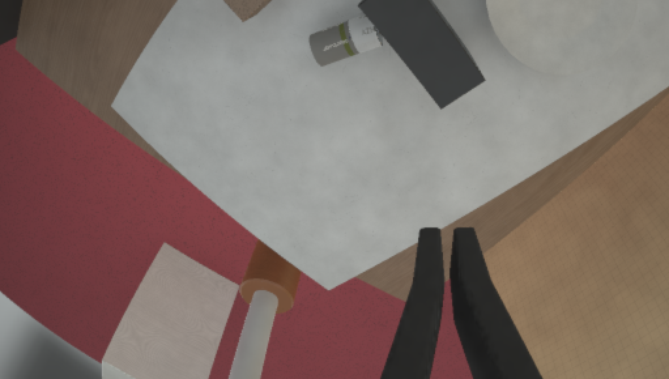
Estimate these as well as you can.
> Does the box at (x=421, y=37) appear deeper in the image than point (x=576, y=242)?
No
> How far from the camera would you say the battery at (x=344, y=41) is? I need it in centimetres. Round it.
32 cm
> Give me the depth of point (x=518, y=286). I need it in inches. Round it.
27 in
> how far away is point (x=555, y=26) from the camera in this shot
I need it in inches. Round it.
12 in
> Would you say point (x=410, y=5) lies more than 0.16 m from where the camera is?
Yes
